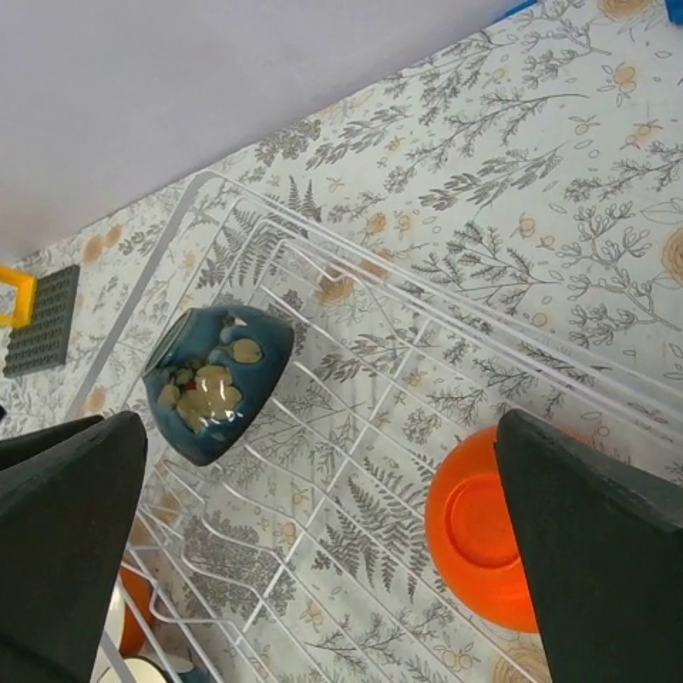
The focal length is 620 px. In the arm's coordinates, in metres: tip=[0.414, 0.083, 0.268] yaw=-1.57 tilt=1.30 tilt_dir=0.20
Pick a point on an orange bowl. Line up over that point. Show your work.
Orange bowl: at (470, 532)
Spot straight below the gripper: (600, 510)
Offset right in the picture ≈ -0.046 m
Offset up in the picture ≈ -0.014 m
Picture right, in the arm's axes = (cos(yaw), sin(yaw)) = (cos(-1.57), sin(-1.57)) = (0.001, -1.000)
Picture up, in the arm's axes = (-sin(yaw), cos(yaw)) = (1.000, 0.001)
Move = offset right * picture right + offset up * picture up = -0.046 * (0.001, -1.000) + (-0.014) * (1.000, 0.001) = (-0.014, 0.046) m
Goal = tip + move = (0.414, 0.083) + (-0.014, 0.046) = (0.400, 0.129) m
Length of the move = sqrt((-0.014)^2 + 0.046^2) = 0.048 m
Lined up before moving (within 0.02 m)? 0.048 >= 0.02, so no
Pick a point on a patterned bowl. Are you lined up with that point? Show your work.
Patterned bowl: at (218, 359)
Spot straight below the gripper: (600, 510)
Offset right in the picture ≈ -0.187 m
Offset up in the picture ≈ 0.096 m
Picture right, in the arm's axes = (cos(yaw), sin(yaw)) = (cos(-1.57), sin(-1.57)) = (0.001, -1.000)
Picture up, in the arm's axes = (-sin(yaw), cos(yaw)) = (1.000, 0.001)
Move = offset right * picture right + offset up * picture up = -0.187 * (0.001, -1.000) + 0.096 * (1.000, 0.001) = (0.096, 0.187) m
Goal = tip + move = (0.414, 0.083) + (0.096, 0.187) = (0.510, 0.270) m
Length of the move = sqrt(0.096^2 + 0.187^2) = 0.210 m
Lined up (within 0.02 m)? 0.210 >= 0.02, so no
